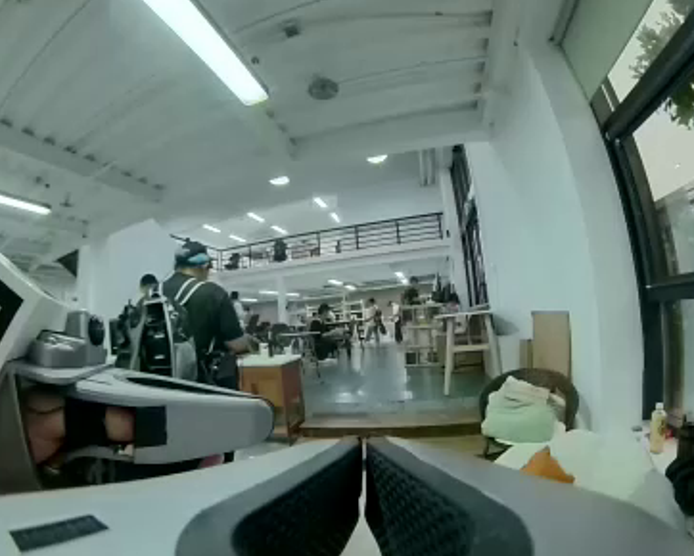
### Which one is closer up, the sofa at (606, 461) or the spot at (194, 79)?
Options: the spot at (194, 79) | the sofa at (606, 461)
the sofa at (606, 461)

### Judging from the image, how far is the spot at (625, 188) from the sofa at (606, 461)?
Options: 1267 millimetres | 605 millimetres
1267 millimetres

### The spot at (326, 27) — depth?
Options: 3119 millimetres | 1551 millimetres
1551 millimetres

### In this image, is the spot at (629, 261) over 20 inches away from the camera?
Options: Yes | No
Yes

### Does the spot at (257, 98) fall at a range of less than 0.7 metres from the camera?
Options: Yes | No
No

